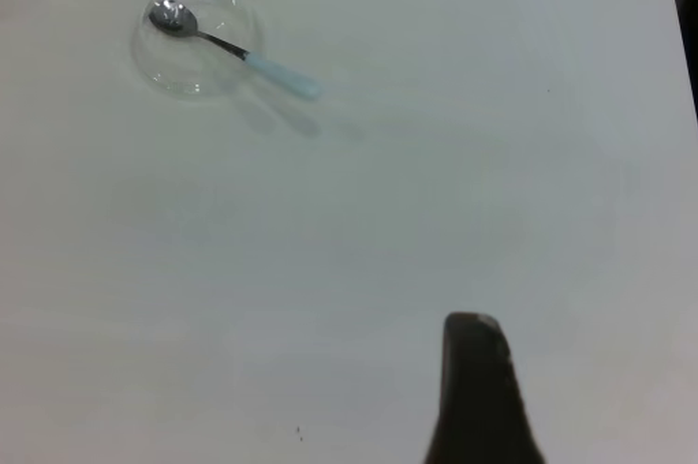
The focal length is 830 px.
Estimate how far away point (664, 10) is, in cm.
61.5
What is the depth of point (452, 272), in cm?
49.6
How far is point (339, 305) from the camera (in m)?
0.479
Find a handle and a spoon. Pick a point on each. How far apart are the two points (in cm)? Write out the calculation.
Handle: pixel (301, 85), depth ≈ 55.0 cm
Spoon: pixel (171, 17), depth ≈ 56.1 cm
Gap across the image ≈ 9.9 cm
Depth gap = 56.1 − 55.0 = 1.1 cm
Distance = √(gap across the image² + depth gap²) = √(9.9² + 1.1²) = 10.0 cm
